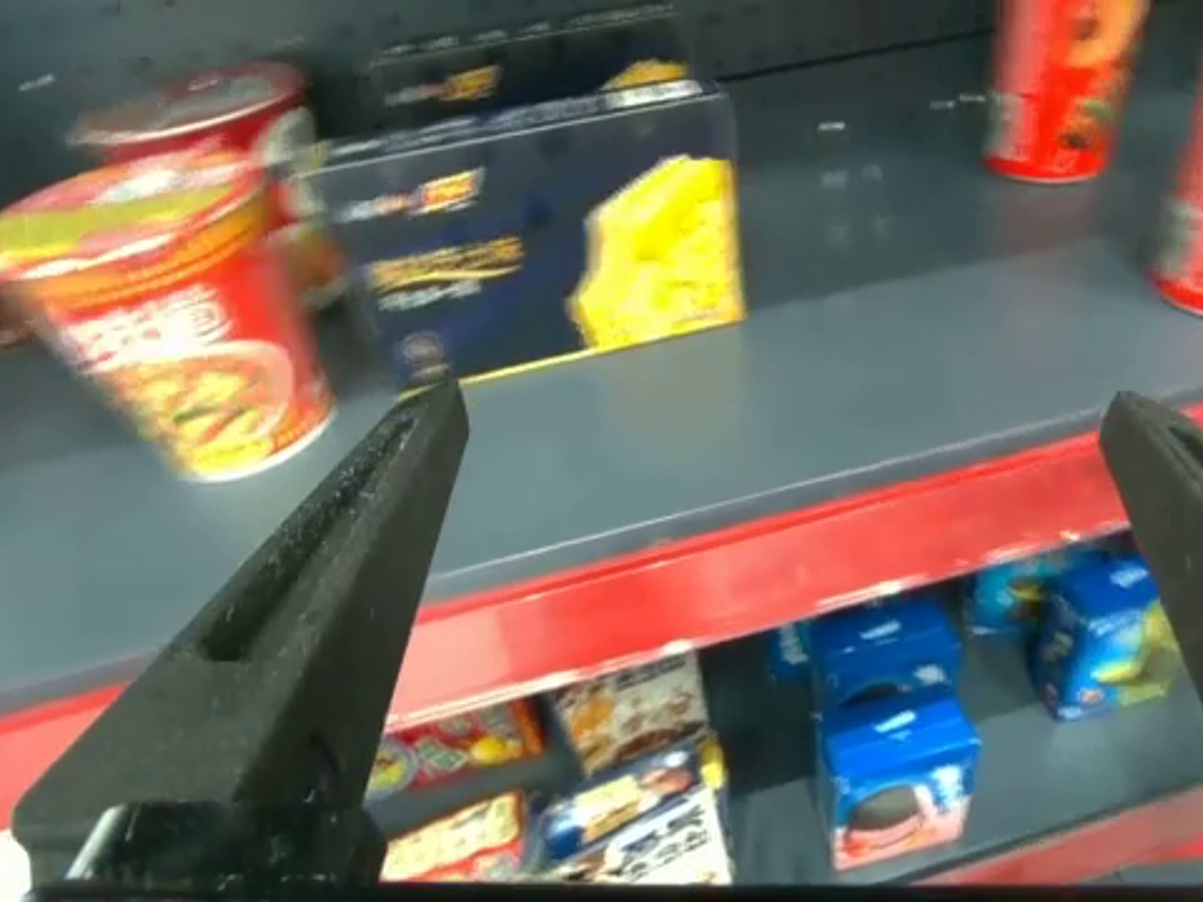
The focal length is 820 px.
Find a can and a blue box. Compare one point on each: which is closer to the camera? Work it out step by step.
Can: at (131, 259), depth ≈ 26.1 cm
Blue box: at (900, 742), depth ≈ 51.7 cm
Depths: 26.1 < 51.7
Closer to the camera: can
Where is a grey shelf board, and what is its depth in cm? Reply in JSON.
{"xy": [961, 316], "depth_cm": 37.9}
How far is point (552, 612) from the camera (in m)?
0.284
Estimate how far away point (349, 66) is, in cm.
42.7
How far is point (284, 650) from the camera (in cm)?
7.6
